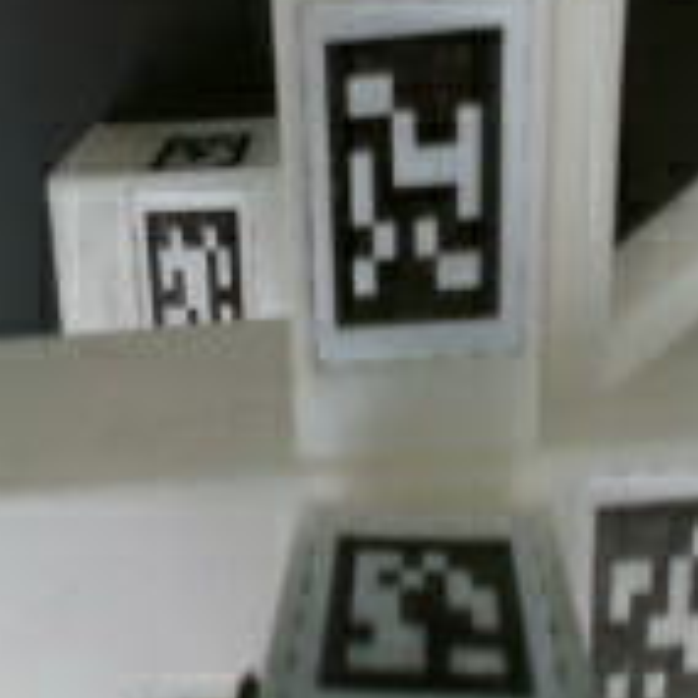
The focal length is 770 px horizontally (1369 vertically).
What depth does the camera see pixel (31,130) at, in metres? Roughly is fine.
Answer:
0.19
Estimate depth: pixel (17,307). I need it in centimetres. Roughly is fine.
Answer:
20
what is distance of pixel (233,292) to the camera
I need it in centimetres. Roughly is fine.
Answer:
17
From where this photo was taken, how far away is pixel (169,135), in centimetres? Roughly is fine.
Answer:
18
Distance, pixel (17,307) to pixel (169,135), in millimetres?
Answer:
55
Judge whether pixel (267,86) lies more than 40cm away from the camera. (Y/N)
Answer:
N
